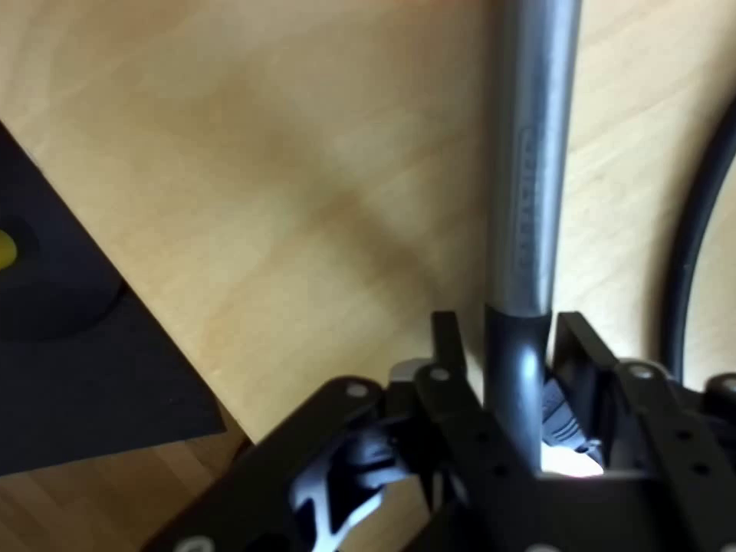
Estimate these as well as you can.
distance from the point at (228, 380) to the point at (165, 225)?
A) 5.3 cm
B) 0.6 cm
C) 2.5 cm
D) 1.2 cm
A)
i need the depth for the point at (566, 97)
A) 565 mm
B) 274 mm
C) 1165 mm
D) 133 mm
D)
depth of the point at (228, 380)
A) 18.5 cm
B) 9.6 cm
A)
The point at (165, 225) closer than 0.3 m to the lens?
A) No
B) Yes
B)
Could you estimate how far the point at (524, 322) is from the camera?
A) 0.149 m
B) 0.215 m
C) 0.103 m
A)
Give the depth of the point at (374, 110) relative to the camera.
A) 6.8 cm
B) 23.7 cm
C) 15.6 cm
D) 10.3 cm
C)
